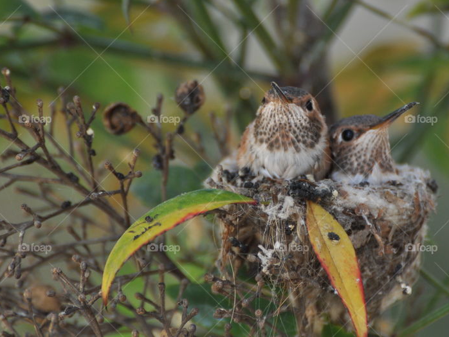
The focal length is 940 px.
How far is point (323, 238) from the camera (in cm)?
16.3
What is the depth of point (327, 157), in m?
0.223
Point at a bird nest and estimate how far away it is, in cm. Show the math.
Location: (290, 246)
Endpoints: (222, 229), (421, 240)
Span in the image = √((421 − 222)² + (240 − 229)²) = 199 px
Real span ≈ 4.0 cm
Distance from the camera = focal length × real span ÷ span in the image = 940 × 4.0 ÷ 199 = 18.9 cm
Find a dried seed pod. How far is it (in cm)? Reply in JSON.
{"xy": [119, 118], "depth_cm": 18.5}
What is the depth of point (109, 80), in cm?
24.1
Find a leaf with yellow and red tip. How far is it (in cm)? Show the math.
Location: (163, 224)
Endpoints: (104, 265), (225, 190)
Span in the image = √((225 − 104)² + (265 − 190)²) = 142 px
Real span ≈ 2.3 cm
Distance from the camera = focal length × real span ÷ span in the image = 940 × 2.3 ÷ 142 = 15.2 cm
